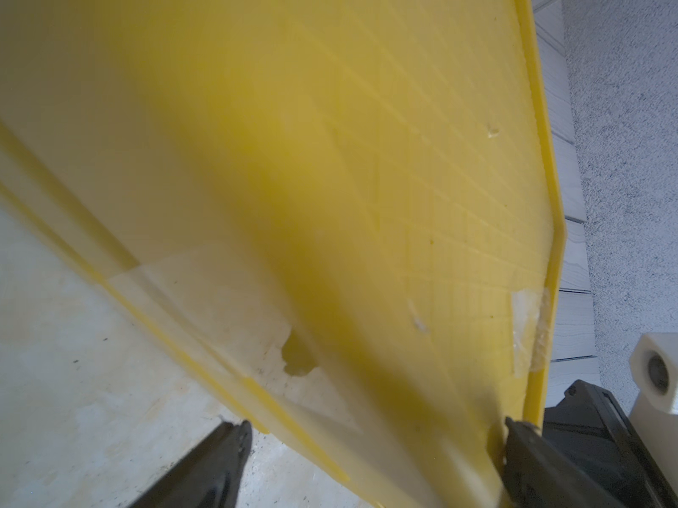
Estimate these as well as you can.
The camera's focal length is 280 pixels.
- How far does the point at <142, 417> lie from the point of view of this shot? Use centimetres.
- approx. 20.1 cm
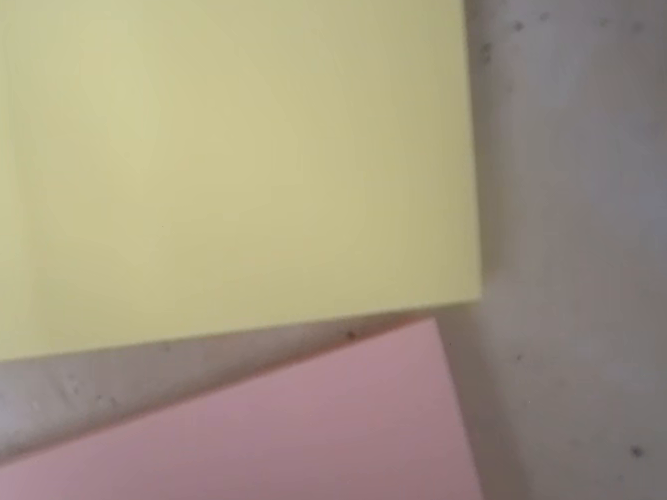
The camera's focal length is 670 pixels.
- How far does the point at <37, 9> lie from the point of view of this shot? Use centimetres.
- approx. 8.5 cm
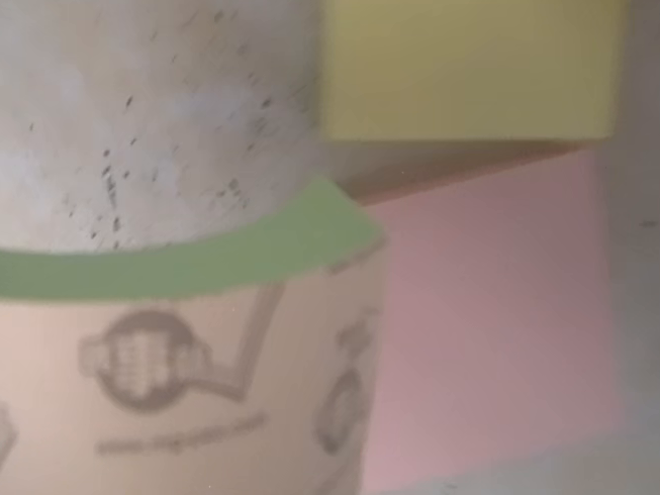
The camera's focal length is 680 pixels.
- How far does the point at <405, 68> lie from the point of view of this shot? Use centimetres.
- approx. 18.6 cm
